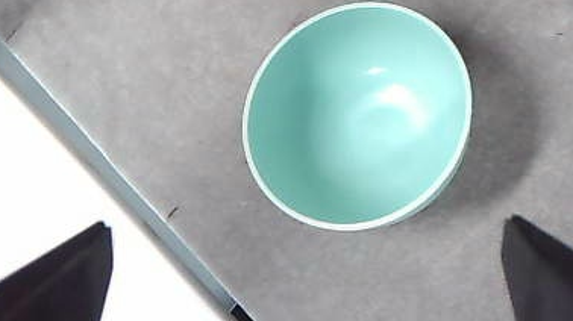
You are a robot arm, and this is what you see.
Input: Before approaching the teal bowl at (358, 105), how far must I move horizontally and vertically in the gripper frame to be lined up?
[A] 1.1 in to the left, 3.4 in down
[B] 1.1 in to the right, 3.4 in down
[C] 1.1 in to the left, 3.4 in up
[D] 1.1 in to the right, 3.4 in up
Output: B
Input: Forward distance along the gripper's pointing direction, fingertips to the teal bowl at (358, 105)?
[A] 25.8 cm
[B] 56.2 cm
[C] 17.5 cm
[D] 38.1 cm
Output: A
